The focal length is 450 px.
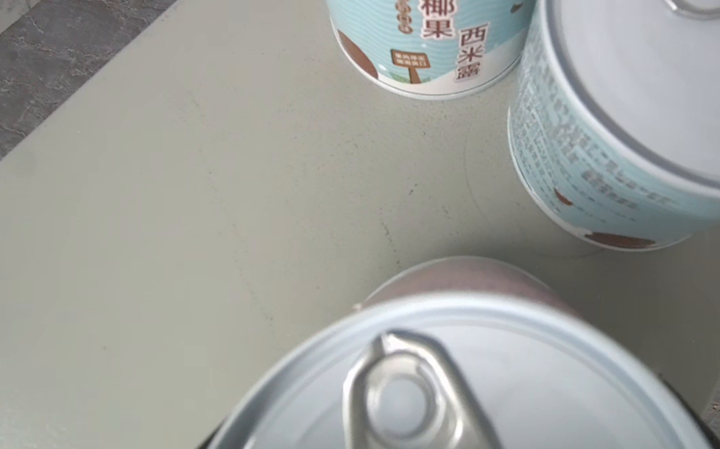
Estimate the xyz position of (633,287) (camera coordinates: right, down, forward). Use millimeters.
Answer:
(81, 18, 126)

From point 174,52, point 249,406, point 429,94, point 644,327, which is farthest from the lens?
point 174,52

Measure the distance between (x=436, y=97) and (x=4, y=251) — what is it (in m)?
0.134

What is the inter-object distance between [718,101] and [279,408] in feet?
0.304

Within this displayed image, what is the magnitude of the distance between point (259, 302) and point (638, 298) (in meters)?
0.111

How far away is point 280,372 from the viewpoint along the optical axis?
0.076 m

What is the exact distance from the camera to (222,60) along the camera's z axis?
6.41 inches

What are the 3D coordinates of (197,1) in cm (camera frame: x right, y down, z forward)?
(-5.6, -7.5, 16.9)

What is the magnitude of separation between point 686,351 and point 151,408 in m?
0.149

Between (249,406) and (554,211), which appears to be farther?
(554,211)

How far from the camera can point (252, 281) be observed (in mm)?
148

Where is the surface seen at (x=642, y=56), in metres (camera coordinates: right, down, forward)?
(0.056, -0.031, 0.079)

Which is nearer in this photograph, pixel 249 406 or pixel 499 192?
pixel 249 406

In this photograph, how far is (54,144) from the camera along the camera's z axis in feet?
0.543

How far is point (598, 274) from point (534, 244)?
0.068 ft

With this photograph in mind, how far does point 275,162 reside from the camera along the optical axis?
0.503 ft

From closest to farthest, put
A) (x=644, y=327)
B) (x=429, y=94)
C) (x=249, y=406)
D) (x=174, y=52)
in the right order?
(x=249, y=406)
(x=644, y=327)
(x=429, y=94)
(x=174, y=52)

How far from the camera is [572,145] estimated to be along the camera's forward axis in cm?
9.1

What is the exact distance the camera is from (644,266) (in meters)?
0.127

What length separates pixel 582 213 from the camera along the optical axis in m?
0.112

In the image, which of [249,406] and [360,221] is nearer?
[249,406]

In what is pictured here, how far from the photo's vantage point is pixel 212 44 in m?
0.165

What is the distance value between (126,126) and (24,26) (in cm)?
59.8
